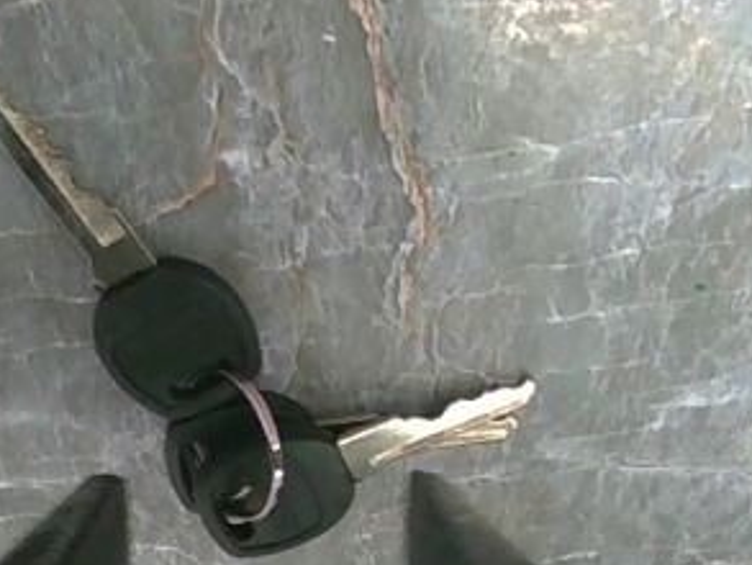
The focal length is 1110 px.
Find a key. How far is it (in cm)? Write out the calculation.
Pixel: (216, 450)
Opposite edges: (189, 500), (535, 385)
Size in pixels = sqrt((535 - 189)**2 + (500 - 385)**2) = 365 px
Physical size ~ 5.5 cm
Distance = focal length * physical size / size in pixels = 1110 * 5.5 / 365 = 16.7 cm
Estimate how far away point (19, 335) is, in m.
0.166
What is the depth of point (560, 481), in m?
0.181
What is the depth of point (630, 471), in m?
0.180
